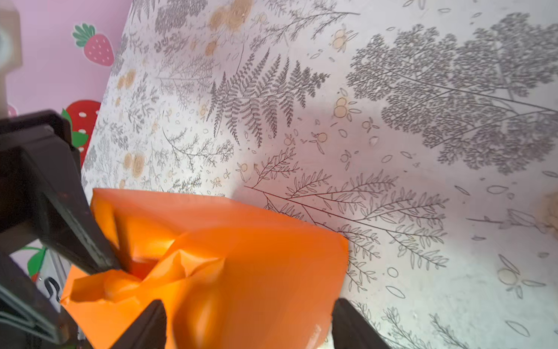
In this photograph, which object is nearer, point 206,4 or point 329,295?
point 329,295

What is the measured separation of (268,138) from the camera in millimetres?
254

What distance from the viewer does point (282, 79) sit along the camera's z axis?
0.257 metres

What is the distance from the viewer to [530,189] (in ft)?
0.505

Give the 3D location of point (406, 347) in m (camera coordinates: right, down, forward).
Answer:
(0.079, 0.102, 0.171)

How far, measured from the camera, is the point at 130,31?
495 millimetres

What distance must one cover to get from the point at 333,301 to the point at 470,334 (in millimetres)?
75

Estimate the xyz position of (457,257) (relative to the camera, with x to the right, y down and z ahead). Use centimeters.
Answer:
(10.5, 4.6, 16.5)

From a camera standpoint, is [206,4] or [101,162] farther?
[101,162]

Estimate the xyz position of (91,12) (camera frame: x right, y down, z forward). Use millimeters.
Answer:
(-417, -337, 510)

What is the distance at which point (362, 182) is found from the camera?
20.0 centimetres

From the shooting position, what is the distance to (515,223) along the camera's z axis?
0.155 meters

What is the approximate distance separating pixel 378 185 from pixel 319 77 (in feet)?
0.343

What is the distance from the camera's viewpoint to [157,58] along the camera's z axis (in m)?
0.408

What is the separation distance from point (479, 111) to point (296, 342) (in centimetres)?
17.1

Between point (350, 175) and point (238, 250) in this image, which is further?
point (350, 175)

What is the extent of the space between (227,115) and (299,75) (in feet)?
0.315

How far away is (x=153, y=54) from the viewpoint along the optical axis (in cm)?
41.7

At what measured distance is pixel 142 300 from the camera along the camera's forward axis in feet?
0.331

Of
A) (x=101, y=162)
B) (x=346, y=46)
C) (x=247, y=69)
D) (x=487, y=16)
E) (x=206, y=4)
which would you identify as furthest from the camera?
(x=101, y=162)

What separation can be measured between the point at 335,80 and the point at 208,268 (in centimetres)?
18.8

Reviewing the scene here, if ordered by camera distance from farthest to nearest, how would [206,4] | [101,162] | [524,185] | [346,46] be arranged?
[101,162], [206,4], [346,46], [524,185]

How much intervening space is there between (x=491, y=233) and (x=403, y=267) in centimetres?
5.0
